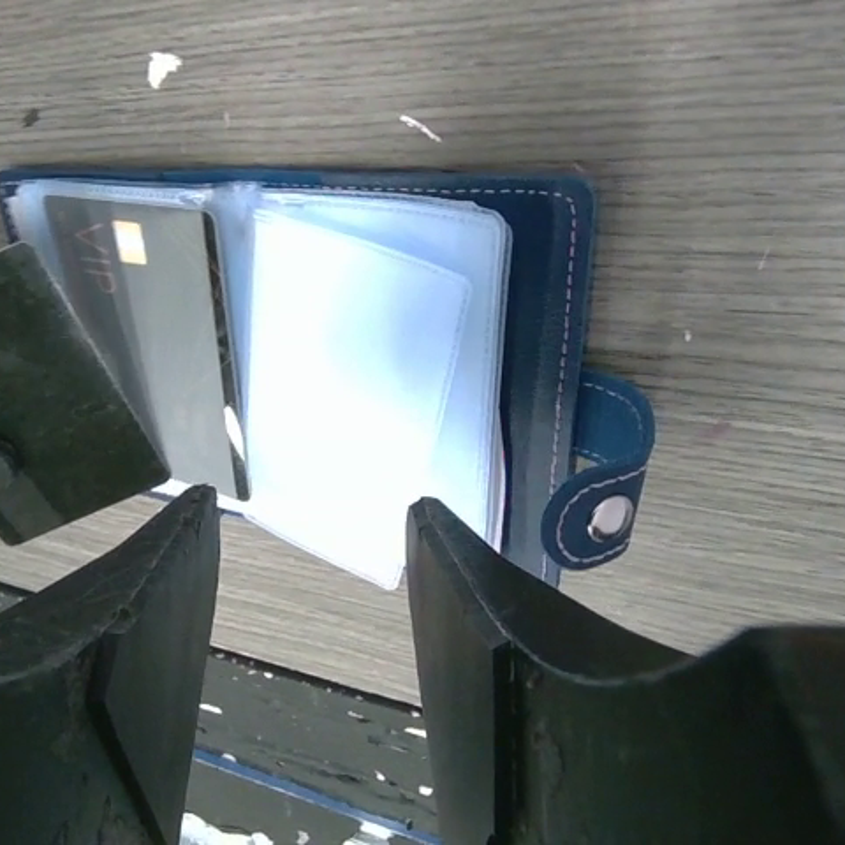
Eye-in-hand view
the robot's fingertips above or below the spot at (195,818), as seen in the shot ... above
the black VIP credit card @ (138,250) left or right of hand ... left
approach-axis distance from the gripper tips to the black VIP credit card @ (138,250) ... 2.9 inches
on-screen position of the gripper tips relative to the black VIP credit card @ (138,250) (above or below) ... below
